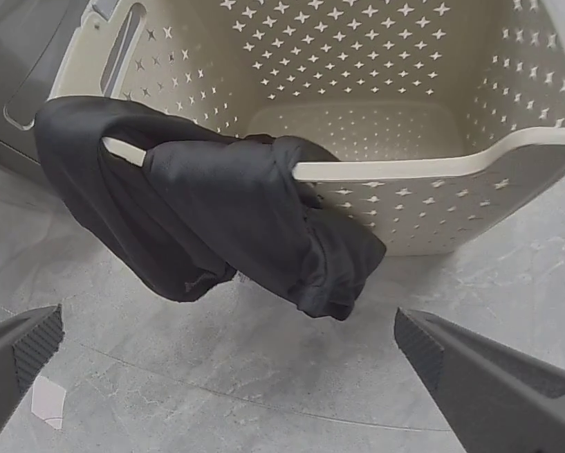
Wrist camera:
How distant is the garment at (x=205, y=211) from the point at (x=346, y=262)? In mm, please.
112 millimetres
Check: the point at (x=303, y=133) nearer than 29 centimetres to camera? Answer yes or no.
No
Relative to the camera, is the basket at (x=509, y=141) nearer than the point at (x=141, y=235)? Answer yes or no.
Yes
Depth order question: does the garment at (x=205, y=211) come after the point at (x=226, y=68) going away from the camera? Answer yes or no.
No
